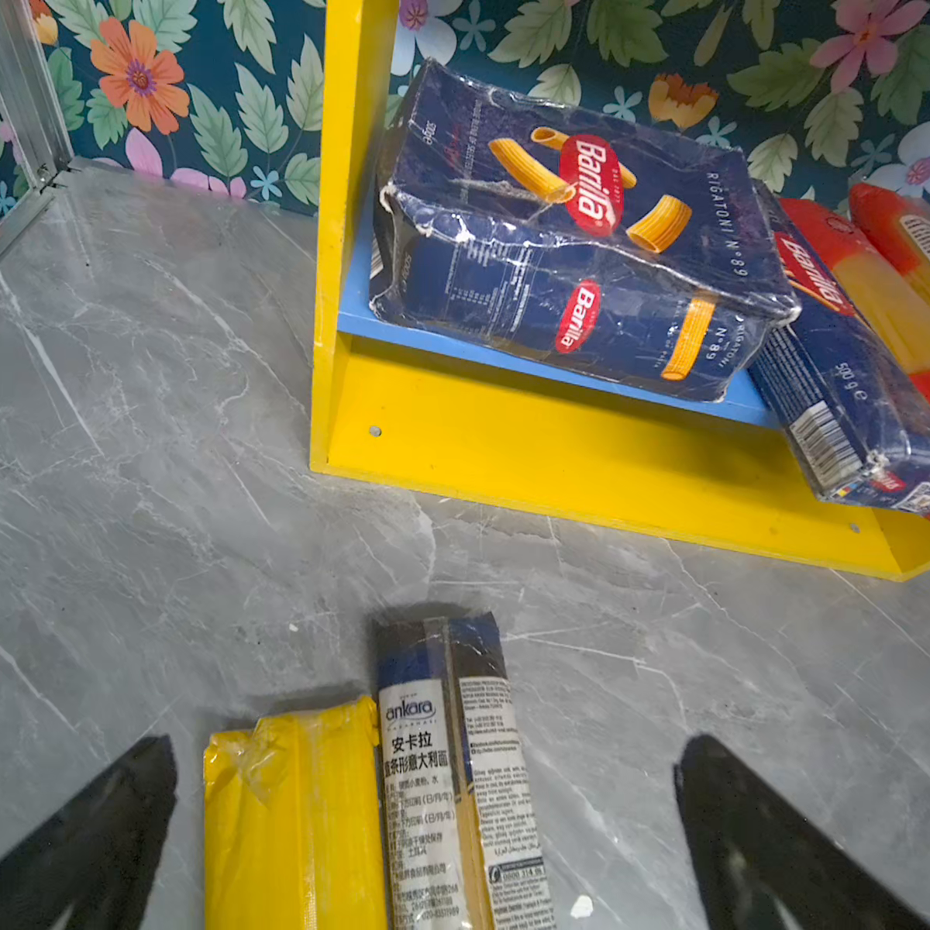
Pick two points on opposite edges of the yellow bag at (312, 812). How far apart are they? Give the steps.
Physical size ≈ 8.5 cm
Endpoints: (205, 814), (379, 812)
Size in the image = √((379 - 205)² + (814 - 812)²) = 174 px
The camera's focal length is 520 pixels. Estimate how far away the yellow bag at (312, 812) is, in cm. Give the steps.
Depth = focal length · physical size / size in the image = 520 · 8.5 / 174 = 25.4 cm
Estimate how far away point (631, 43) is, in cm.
44.7
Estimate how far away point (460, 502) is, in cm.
39.8
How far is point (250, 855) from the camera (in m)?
0.240
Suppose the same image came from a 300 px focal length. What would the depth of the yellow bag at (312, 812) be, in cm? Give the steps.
Depth = focal length · physical size / size in the image = 300 · 8.5 / 174 = 14.7 cm
